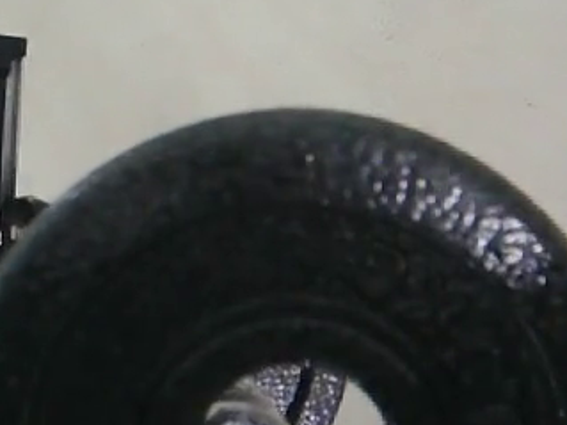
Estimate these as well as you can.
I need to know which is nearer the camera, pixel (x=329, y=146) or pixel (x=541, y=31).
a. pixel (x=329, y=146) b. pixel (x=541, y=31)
a.
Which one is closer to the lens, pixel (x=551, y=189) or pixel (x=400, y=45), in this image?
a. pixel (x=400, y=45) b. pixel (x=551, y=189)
b.
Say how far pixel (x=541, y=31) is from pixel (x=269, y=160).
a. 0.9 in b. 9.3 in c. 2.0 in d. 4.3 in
b.
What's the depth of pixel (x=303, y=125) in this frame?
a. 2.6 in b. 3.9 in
b.
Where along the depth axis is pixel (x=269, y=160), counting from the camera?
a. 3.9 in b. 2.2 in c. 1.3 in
a.
